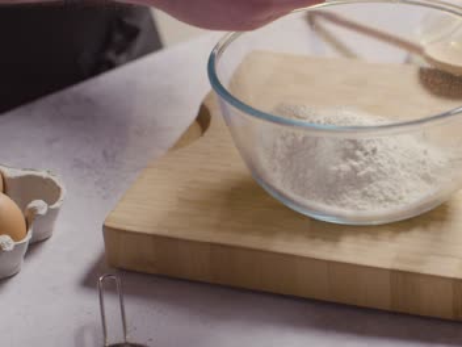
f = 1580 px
* **depth at the wooden measuring spoon located at 427,51:** 134.2 cm
* **estimated depth of the white flour in bowl located at 353,166:** 115.1 cm
* **camera range to the wooden board edge located at 360,277:** 112.8 cm
* **the spot at pixel 298,231 depth:** 116.5 cm
* **the spot at pixel 344,213 distance to camera:** 115.7 cm
* **viewer distance to the spot at pixel 168,111:** 139.6 cm
* **the spot at pixel 457,231 distance to camera:** 115.6 cm
* **the spot at pixel 298,231–the wooden board edge located at 360,277 distance:** 6.6 cm
